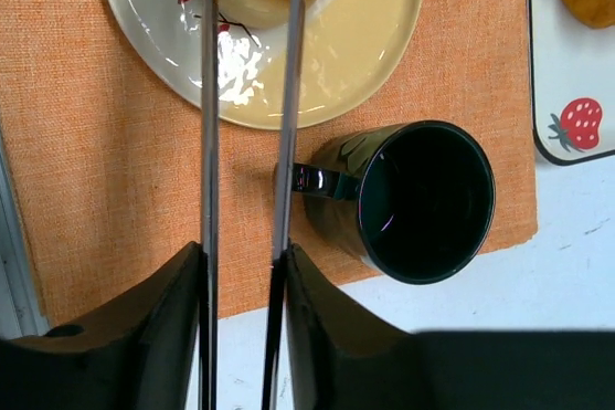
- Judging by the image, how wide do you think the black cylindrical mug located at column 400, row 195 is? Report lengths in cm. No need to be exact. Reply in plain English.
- In reality, the black cylindrical mug located at column 400, row 195 is 11 centimetres wide.
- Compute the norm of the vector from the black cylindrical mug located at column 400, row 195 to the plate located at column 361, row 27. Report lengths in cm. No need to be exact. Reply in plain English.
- The Euclidean distance from the black cylindrical mug located at column 400, row 195 to the plate located at column 361, row 27 measures 12 centimetres.
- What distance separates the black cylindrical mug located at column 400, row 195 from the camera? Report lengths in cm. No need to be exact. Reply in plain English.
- In this image, the depth of the black cylindrical mug located at column 400, row 195 is roughly 31 centimetres.
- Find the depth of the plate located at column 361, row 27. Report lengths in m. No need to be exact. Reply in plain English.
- From the viewpoint of this photo, the plate located at column 361, row 27 is 0.29 metres away.
